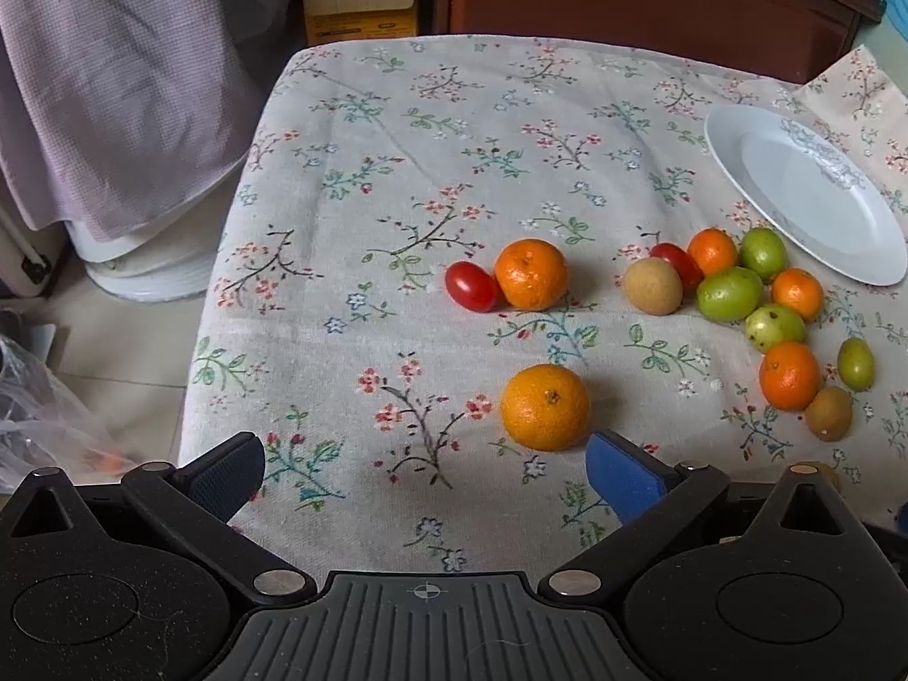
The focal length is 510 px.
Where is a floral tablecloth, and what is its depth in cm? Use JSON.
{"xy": [428, 171], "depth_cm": 29.4}
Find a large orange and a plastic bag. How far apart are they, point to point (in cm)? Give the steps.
Large orange: at (546, 408), depth ≈ 17.5 cm
Plastic bag: at (15, 421), depth ≈ 38.4 cm
Offset across the image ≈ 47.8 cm
Depth offset = 38.4 - 17.5 = 20.9 cm
Total distance = sqrt(offset across the image^2 + depth offset^2) = sqrt(47.8^2 + 20.9^2) = 52.2 cm
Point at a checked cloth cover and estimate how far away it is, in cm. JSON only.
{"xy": [103, 38], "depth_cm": 36.3}
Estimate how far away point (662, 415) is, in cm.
20.1
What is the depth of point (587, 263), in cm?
25.6
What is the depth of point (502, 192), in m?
0.286
